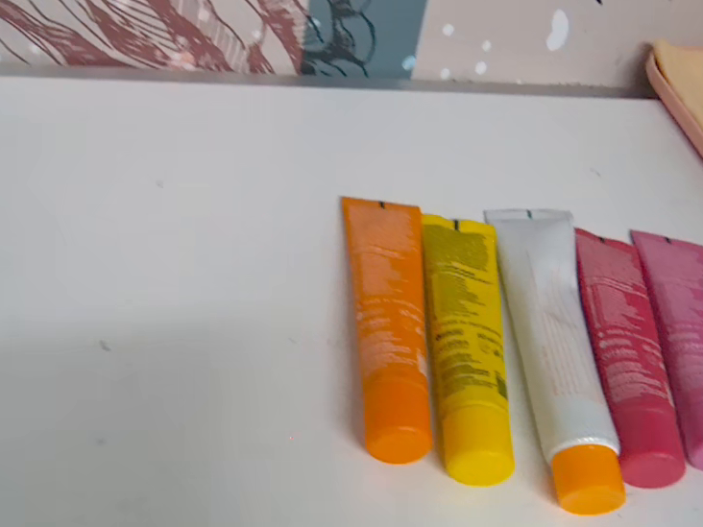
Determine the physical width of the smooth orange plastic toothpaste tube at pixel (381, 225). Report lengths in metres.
That'd be about 0.033 metres.
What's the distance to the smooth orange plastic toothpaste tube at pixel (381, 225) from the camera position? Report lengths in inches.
Looks like 14.1 inches.
